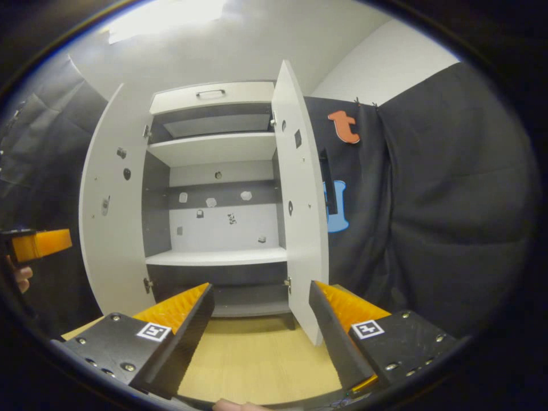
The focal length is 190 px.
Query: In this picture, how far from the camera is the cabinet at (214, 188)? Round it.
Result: 81 centimeters
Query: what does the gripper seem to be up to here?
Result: opening or closing a cabinet
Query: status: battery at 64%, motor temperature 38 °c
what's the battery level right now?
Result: the battery is at 64%.
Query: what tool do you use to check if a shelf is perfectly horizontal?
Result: a spirit level
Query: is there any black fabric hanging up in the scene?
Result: yes, there is
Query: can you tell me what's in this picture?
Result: a white cabinet with its doors open stands against dark fabric, with black and orange gripper fingers in the foreground.
